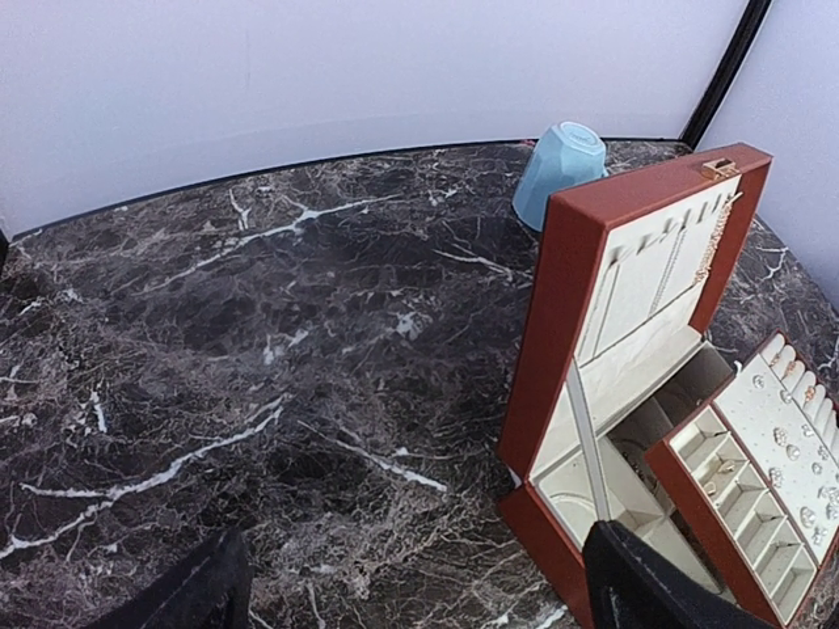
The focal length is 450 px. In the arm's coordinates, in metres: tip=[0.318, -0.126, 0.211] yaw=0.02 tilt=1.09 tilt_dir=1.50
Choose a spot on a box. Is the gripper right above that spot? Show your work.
Box: pixel (643, 245)
Going straight down, the gripper lands at: (367, 594)
Gap right in the image ≈ 0.124 m
Gap up in the image ≈ 0.144 m
Image right, in the arm's axes = (cos(yaw), sin(yaw)) = (cos(0.02), sin(0.02)) = (1.000, 0.020)
Image up, in the arm's axes = (-sin(yaw), cos(yaw)) = (-0.020, 1.000)
Move = gap right × image right + gap up × image up = 0.124 × (1.000, 0.020) + 0.144 × (-0.020, 1.000) = (0.121, 0.146) m
New position = tip + move = (0.318, -0.126) + (0.121, 0.146) = (0.439, 0.020) m
Length of the move = √(0.121² + 0.146²) = 0.190 m
Lined up (within 0.02 m)? 0.190 ≥ 0.02, so no
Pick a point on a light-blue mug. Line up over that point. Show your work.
Light-blue mug: pixel (569, 156)
Going straight down, the gripper lands at: (367, 594)
Gap right in the image ≈ 0.173 m
Gap up in the image ≈ 0.360 m
Image right, in the arm's axes = (cos(yaw), sin(yaw)) = (cos(0.02), sin(0.02)) = (1.000, 0.020)
Image up, in the arm's axes = (-sin(yaw), cos(yaw)) = (-0.020, 1.000)
Move = gap right × image right + gap up × image up = 0.173 × (1.000, 0.020) + 0.360 × (-0.020, 1.000) = (0.166, 0.363) m
New position = tip + move = (0.318, -0.126) + (0.166, 0.363) = (0.484, 0.237) m
Length of the move = √(0.166² + 0.363²) = 0.399 m
Already lined up (within 0.02 m)? 0.399 ≥ 0.02, so no
